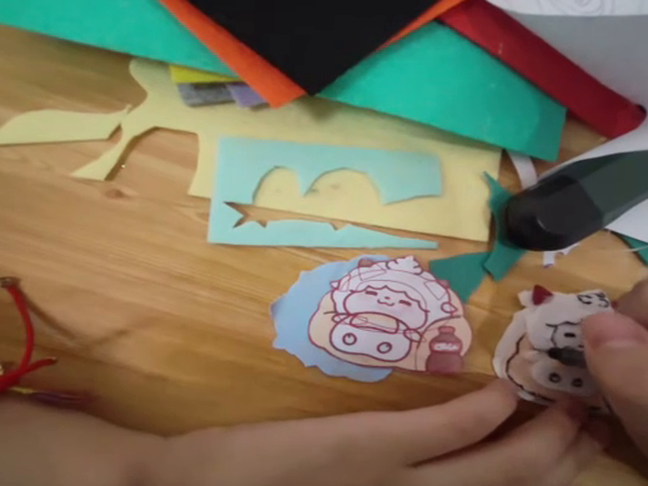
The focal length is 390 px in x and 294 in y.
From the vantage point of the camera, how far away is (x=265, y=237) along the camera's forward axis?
0.133 m

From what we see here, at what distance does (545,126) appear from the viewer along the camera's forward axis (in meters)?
0.148

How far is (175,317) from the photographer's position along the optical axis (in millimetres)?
129

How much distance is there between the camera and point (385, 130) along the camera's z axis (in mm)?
146

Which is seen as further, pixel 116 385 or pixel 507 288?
pixel 507 288

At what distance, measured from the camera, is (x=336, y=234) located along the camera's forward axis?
5.41 inches

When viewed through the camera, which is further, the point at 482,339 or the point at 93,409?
the point at 482,339

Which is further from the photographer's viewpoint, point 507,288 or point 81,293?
point 507,288

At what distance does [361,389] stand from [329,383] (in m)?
0.012

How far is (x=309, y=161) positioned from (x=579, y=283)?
12.0cm

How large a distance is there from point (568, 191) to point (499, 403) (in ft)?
0.310

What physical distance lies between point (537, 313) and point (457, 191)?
0.066 m

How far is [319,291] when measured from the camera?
0.445ft

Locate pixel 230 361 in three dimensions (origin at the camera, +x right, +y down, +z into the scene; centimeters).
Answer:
(-3.0, 5.2, 12.9)

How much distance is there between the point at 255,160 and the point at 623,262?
15.3 cm

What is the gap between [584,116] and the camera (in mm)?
152

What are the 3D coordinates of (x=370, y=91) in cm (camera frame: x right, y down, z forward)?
(1.5, -6.4, 12.5)

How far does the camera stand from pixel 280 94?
114 millimetres

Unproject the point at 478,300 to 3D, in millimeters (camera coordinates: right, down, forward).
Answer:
(58, 29, 145)

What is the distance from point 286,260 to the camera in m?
0.136

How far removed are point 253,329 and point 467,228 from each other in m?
0.090
